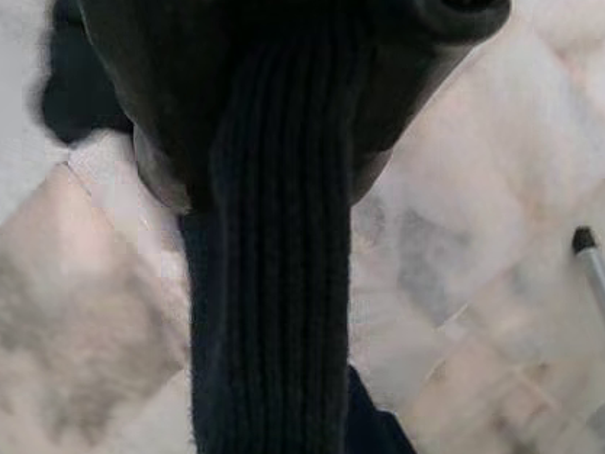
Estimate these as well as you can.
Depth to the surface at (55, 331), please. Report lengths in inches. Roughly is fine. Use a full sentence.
The surface at (55, 331) sits 28in from the camera.
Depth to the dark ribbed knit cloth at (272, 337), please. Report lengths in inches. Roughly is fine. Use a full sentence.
The dark ribbed knit cloth at (272, 337) sits 2in from the camera.
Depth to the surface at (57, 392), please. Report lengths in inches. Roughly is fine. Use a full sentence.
The surface at (57, 392) sits 30in from the camera.
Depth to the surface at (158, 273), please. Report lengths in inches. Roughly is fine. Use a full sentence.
The surface at (158, 273) sits 28in from the camera.
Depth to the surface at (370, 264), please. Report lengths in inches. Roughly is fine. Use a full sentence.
The surface at (370, 264) sits 31in from the camera.
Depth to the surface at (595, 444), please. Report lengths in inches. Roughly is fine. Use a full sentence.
The surface at (595, 444) sits 39in from the camera.
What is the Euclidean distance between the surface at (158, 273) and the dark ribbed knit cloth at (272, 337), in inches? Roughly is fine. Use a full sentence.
In the real scene, the surface at (158, 273) and the dark ribbed knit cloth at (272, 337) are separated by 27in, point to point.
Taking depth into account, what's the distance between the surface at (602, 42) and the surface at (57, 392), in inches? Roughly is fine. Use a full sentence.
The surface at (57, 392) lies at a distance from the surface at (602, 42) of about 33in.
